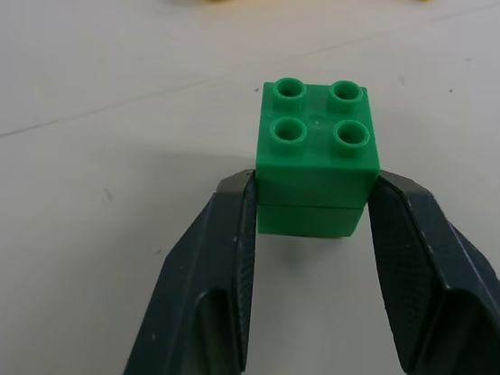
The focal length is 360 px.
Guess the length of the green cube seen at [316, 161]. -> Approx. 5 centimeters.
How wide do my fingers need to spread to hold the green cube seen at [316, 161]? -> Approx. 3 centimeters.
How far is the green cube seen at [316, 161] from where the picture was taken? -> Approx. 9 centimeters.
